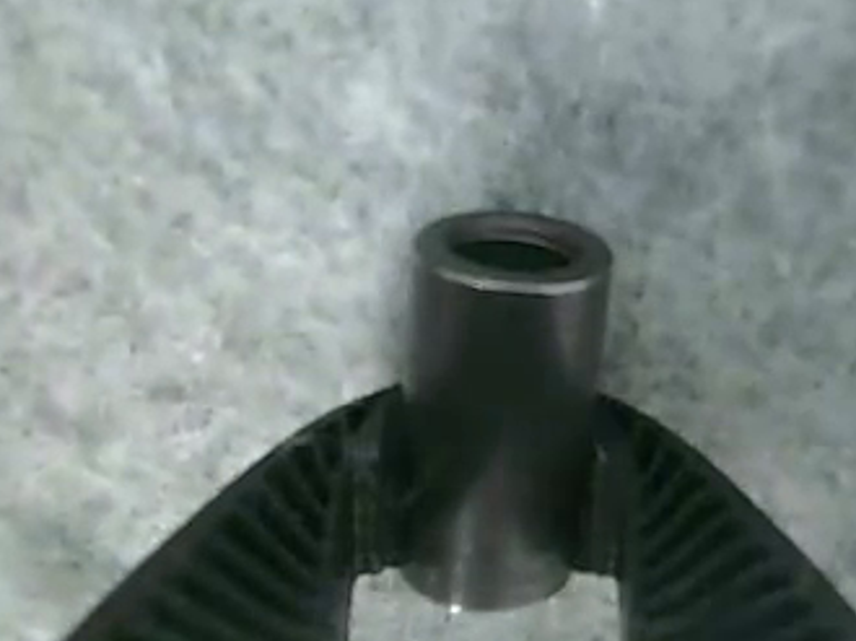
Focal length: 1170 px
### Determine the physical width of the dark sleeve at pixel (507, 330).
Somewhere near 1.7 centimeters.

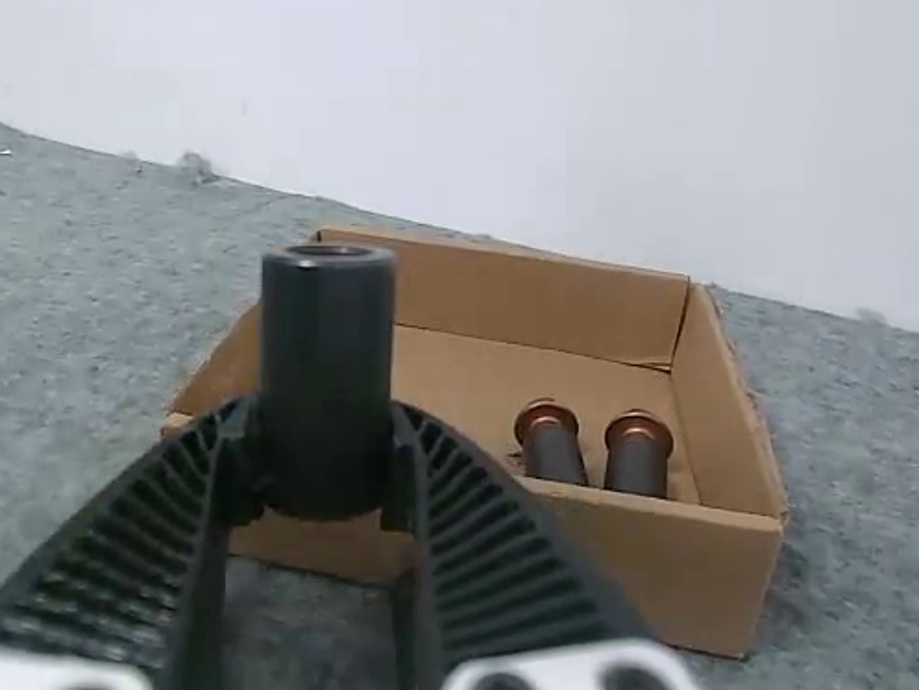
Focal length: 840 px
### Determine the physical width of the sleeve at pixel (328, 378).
Somewhere near 1.8 centimeters.

